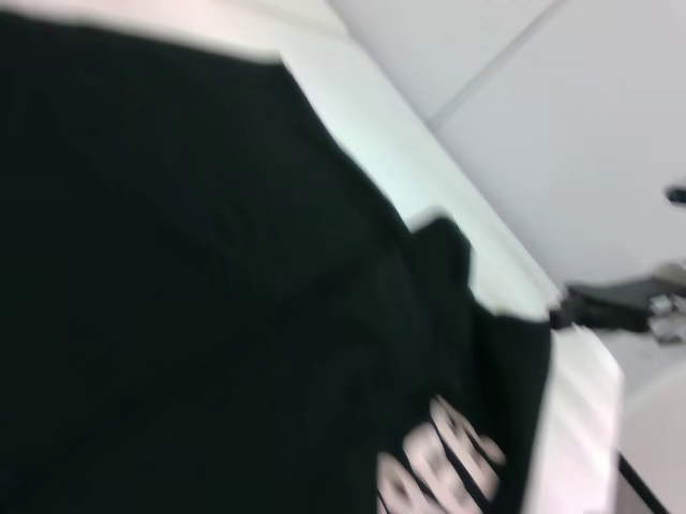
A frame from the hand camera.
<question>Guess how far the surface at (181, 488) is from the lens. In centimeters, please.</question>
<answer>25.9 cm.</answer>
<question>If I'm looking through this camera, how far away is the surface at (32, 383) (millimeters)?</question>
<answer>243 mm.</answer>
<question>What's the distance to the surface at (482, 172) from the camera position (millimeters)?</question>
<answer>937 mm.</answer>
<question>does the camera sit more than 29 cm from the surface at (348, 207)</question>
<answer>Yes.</answer>
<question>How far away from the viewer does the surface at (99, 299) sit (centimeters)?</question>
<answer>29.0 cm.</answer>
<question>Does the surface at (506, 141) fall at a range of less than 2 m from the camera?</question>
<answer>Yes.</answer>
